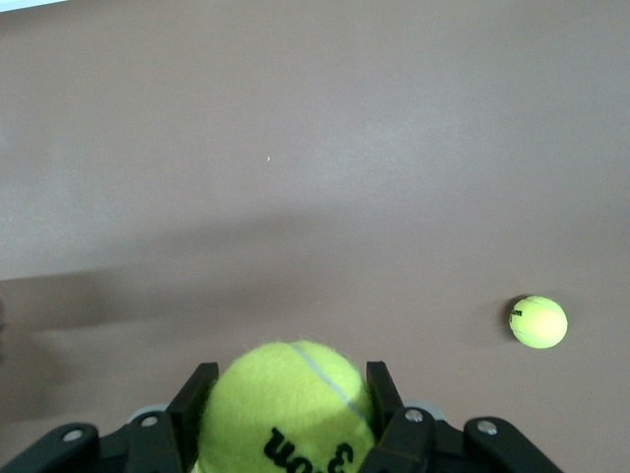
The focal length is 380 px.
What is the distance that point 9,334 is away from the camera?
1.765 feet

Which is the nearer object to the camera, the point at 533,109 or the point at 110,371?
the point at 533,109

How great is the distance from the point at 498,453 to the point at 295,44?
507 mm

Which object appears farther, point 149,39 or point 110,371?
point 110,371

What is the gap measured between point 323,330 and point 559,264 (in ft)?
1.138

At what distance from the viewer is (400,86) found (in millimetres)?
500

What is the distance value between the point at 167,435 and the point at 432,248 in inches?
18.61

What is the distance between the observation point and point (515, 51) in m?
0.495

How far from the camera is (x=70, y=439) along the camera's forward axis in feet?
0.327

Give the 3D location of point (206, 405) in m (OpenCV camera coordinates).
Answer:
(-0.039, 0.058, 0.132)

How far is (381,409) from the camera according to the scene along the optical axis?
11.9 centimetres

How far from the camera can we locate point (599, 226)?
1.728ft

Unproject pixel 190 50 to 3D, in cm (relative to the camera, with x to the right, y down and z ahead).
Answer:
(-16.5, -24.3, 49.2)

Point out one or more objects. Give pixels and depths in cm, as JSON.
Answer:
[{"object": "ball", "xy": [286, 394], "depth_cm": 11.7}]

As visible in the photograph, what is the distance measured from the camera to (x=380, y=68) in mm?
497

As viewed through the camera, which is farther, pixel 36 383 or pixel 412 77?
pixel 36 383

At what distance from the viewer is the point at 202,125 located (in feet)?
1.654

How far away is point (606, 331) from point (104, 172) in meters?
0.742
